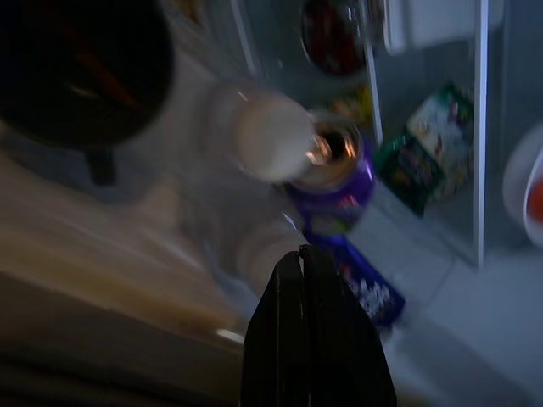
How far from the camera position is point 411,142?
469 millimetres

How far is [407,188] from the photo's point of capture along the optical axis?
488 millimetres

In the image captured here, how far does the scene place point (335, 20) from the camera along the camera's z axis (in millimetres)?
548

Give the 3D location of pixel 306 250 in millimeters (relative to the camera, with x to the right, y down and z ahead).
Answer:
(11, 15, 101)

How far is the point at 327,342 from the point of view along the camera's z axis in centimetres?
6.8

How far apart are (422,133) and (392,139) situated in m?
0.039

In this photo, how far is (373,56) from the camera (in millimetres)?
459

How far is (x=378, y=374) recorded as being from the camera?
0.216 feet

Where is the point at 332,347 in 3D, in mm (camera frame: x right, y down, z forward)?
(12, 29, 67)

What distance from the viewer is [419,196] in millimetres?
487

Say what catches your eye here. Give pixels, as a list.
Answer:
- purple can (335, 174)

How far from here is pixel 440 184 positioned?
0.478 meters
